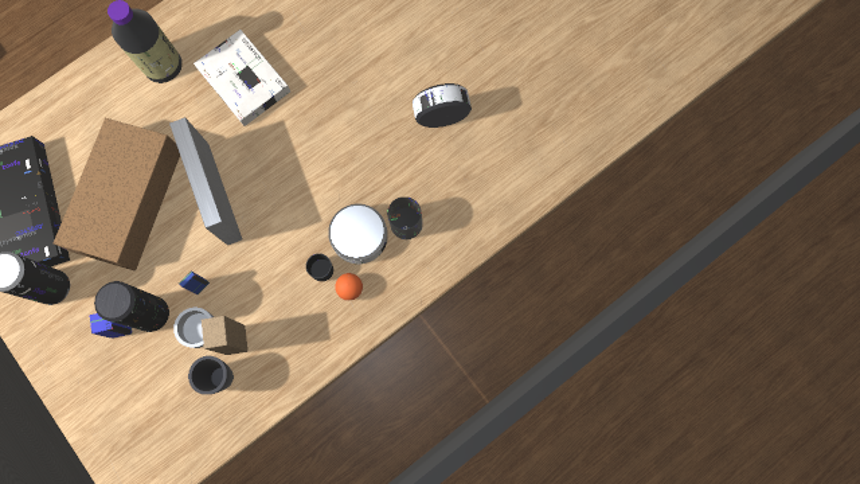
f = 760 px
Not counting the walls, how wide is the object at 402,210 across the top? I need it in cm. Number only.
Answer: 5
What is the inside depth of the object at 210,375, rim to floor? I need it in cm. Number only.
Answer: 6
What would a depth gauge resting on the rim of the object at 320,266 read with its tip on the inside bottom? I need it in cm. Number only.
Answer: 3
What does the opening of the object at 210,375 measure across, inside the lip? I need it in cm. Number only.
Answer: 4
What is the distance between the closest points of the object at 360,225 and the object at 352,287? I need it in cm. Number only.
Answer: 2
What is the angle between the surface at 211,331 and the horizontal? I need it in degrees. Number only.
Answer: 0
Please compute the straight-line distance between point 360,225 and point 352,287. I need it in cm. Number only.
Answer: 9
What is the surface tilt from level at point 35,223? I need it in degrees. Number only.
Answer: 0
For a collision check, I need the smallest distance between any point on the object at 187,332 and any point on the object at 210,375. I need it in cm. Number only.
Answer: 3
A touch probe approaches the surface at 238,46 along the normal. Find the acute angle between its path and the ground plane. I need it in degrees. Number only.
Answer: 90
